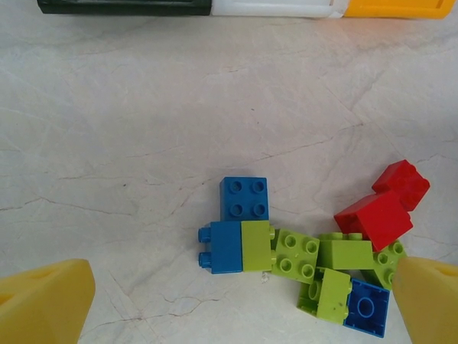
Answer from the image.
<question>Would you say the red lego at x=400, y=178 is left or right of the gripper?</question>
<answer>Right, as far as I can tell.</answer>
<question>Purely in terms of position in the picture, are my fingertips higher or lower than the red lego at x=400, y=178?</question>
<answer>In the picture, the fingertips appear lower than the red lego at x=400, y=178.</answer>
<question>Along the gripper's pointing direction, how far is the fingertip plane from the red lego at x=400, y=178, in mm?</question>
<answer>The red lego at x=400, y=178 is 144 millimeters ahead.</answer>
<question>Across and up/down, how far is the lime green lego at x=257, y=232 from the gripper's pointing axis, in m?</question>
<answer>The gripper should go 0.010 meters right and 0.054 meters down.</answer>
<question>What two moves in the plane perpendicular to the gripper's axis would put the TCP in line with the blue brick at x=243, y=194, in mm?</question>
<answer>The in-plane displacement from the gripper axis to the blue brick at x=243, y=194 amounts to 2 millimeters right and 41 millimeters down.</answer>
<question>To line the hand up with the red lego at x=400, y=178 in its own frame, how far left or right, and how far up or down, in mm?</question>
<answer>The alignment correction needed for the red lego at x=400, y=178 in the gripper's frame is 130 millimeters right and 47 millimeters down.</answer>
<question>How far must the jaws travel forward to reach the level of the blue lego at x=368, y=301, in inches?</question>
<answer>About 3.0 inches along the axis.</answer>
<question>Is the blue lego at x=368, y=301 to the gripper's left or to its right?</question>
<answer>Hmm, right.</answer>
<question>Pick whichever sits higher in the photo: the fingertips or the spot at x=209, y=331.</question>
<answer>The fingertips are higher in the photo.</answer>
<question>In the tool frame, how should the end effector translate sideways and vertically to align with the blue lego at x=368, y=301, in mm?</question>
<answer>The sideways and vertical offset from the gripper's axis to the blue lego at x=368, y=301 is 89 millimeters right and 108 millimeters down.</answer>
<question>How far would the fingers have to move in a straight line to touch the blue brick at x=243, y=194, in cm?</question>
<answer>11.9 centimeters away.</answer>
